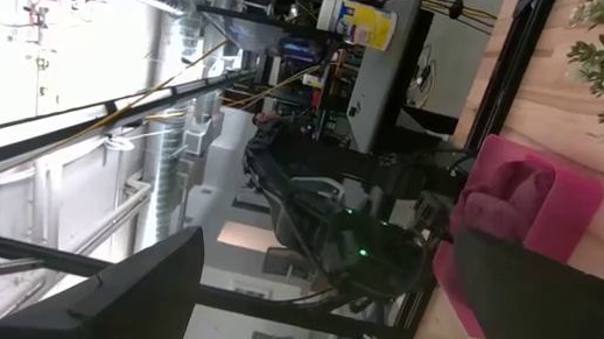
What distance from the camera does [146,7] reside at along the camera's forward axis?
3961mm

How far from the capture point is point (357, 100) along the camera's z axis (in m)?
1.400

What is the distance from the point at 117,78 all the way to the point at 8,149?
7.605 ft

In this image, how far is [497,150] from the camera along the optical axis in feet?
1.877

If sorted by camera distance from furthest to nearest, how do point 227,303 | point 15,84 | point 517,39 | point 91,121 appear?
point 15,84
point 91,121
point 227,303
point 517,39

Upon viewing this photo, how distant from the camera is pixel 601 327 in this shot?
62 millimetres

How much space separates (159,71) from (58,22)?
1.686 metres

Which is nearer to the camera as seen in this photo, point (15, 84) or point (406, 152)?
point (406, 152)

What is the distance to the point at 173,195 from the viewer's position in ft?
17.208

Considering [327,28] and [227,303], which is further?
[327,28]

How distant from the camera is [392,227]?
527 millimetres

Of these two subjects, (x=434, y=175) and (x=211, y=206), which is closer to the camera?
(x=434, y=175)

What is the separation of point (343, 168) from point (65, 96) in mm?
3076

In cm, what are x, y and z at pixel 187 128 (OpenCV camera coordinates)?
(-159.9, -56.5, 525.9)

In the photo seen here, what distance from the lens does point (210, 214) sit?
5.253m

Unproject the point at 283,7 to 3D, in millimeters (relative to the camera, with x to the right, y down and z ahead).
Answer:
(-68, -605, 1423)

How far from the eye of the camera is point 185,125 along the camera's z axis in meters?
5.226

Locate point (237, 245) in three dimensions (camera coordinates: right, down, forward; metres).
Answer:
(-0.882, 1.035, 5.126)

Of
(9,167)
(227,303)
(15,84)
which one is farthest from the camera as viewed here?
(15,84)

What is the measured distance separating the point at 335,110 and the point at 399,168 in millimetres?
3257

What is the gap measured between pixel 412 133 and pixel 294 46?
1.387 ft

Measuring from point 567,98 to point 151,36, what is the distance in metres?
4.382

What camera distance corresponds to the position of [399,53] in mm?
1003
